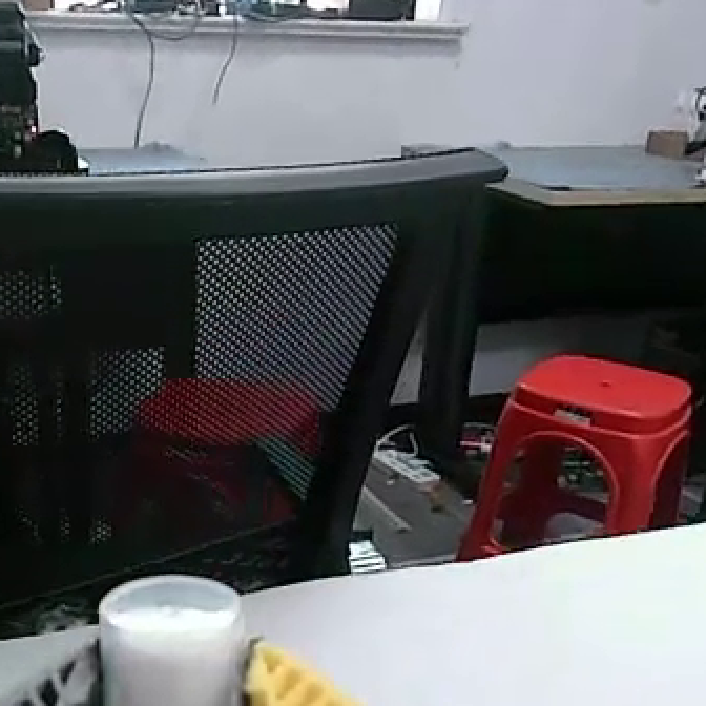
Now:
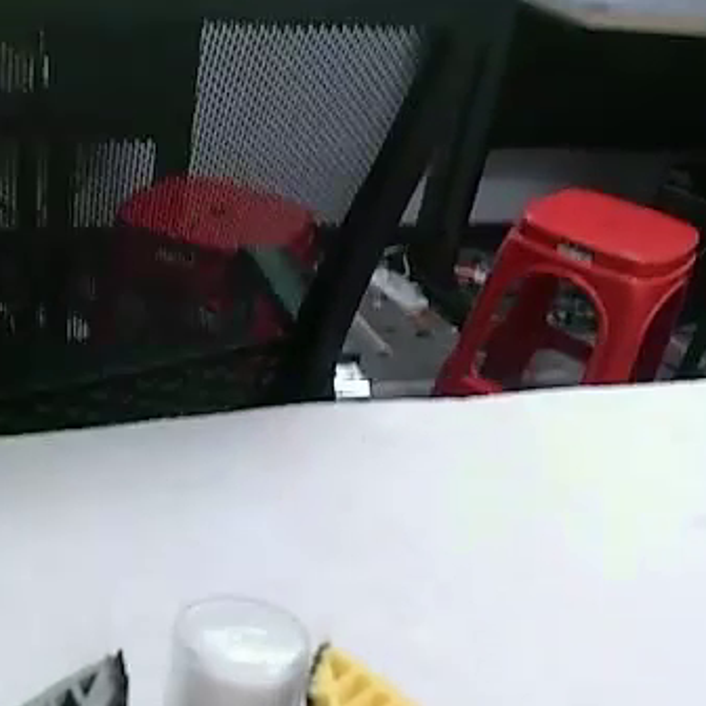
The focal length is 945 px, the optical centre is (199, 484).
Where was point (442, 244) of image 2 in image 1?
[445, 420]
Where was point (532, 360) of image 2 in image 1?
[550, 524]
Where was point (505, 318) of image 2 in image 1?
[516, 484]
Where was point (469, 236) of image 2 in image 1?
[470, 409]
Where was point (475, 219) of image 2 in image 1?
[474, 393]
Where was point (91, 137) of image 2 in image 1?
[98, 354]
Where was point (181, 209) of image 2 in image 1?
[190, 409]
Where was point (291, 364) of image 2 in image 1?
[304, 545]
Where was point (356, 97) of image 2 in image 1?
[335, 297]
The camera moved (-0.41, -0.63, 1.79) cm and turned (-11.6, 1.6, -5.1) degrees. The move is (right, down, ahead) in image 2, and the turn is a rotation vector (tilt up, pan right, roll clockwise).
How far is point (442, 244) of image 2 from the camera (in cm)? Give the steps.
Match in image 1: (445, 420)
Lens distortion: small
Without the rotation = (445, 420) rotated by (11.6, -1.6, 5.1) degrees = (438, 246)
Disparity in x = 438 - 442 = -4 px, too small to triangulate
Depth by eye ≈ 212.6 cm
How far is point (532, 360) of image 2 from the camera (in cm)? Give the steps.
Match in image 1: (550, 524)
Lens distortion: small
Without the rotation = (550, 524) rotated by (11.6, -1.6, 5.1) degrees = (527, 362)
Disparity in x = 527 - 532 = -5 px, too small to triangulate
Depth by eye ≈ 176.1 cm
